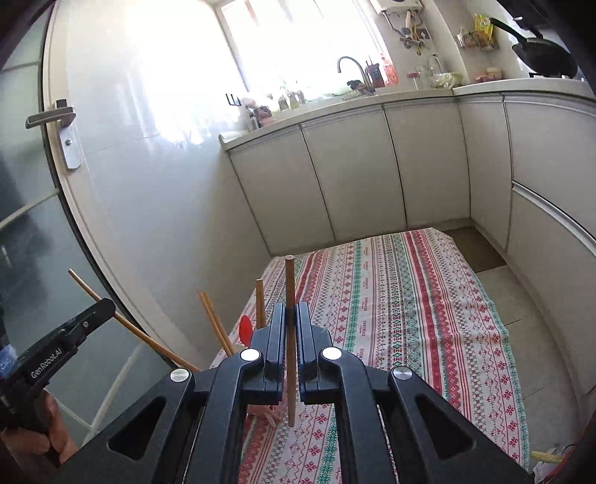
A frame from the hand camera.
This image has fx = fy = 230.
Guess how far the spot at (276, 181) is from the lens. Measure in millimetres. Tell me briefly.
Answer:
Around 1134 millimetres.
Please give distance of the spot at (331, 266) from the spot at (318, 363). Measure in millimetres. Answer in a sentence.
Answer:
It comes to 586 millimetres.
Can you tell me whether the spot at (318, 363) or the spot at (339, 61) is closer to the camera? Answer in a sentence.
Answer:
The spot at (318, 363) is the nearer one.
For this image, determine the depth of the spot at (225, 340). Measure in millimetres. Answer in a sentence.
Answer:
I'd estimate 331 millimetres.
